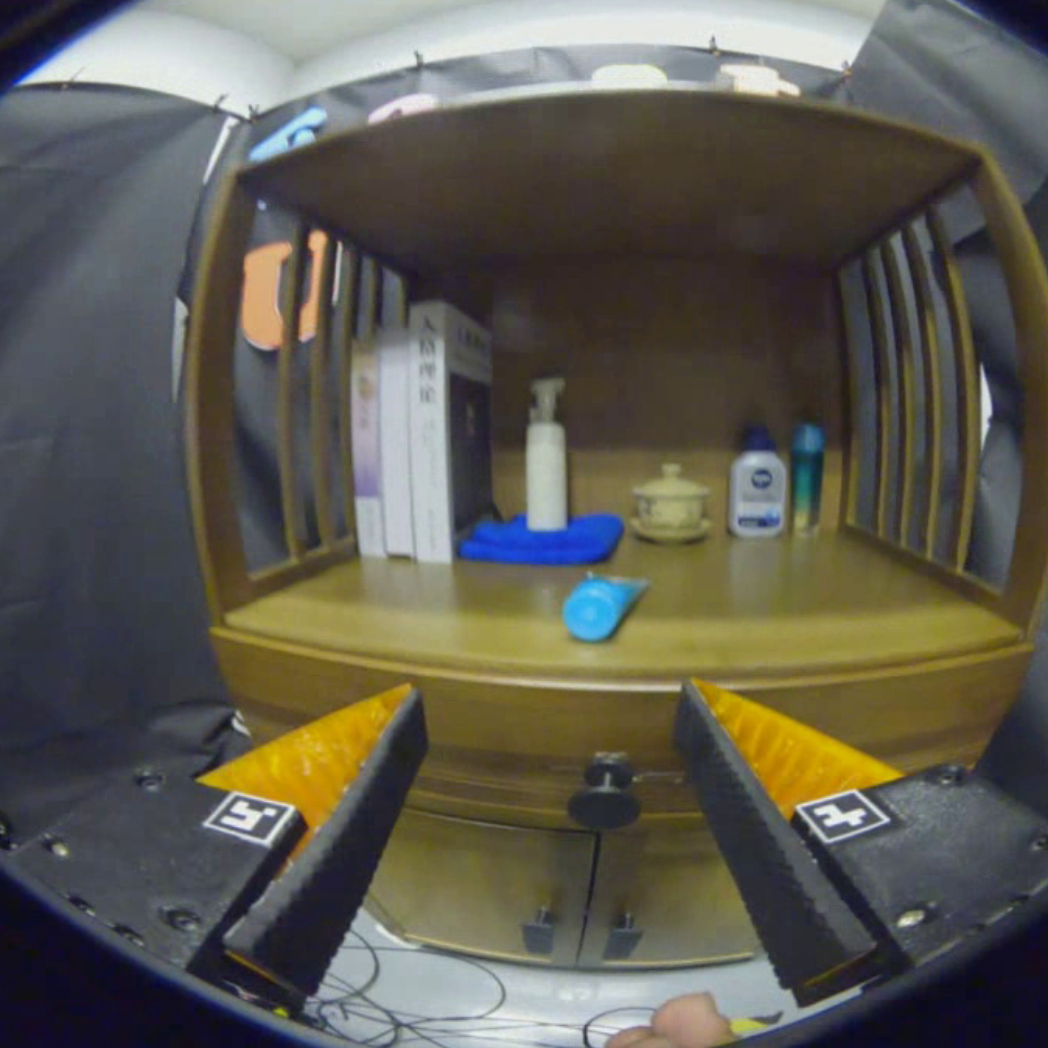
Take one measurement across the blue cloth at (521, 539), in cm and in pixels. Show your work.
Physical span: about 14.5 cm
Edges: (463, 541), (619, 538)
Span in the image = sqrt((619 - 463)^2 + (541 - 538)^2) = 156 px
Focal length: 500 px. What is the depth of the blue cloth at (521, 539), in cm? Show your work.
Depth = focal length * physical span / span in the image = 500 * 14.5 / 156 = 46.5 cm
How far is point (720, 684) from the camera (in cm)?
22.5
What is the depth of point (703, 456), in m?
0.541
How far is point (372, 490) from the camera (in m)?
0.448
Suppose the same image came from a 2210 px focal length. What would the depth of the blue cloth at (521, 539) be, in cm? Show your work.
Depth = focal length * physical span / span in the image = 2210 * 14.5 / 156 = 205.4 cm
